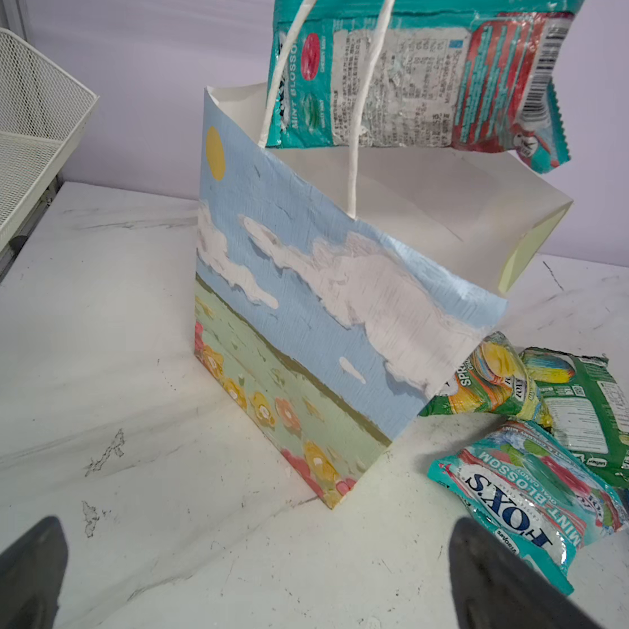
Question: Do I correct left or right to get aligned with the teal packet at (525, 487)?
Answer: right

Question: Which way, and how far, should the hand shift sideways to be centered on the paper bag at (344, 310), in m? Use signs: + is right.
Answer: 0.054

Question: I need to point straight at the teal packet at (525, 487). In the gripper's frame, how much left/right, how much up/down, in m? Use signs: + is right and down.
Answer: 0.245, 0.193

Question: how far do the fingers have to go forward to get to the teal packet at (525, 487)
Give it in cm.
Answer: 18.3

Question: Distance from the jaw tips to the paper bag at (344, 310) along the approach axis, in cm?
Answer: 15.0

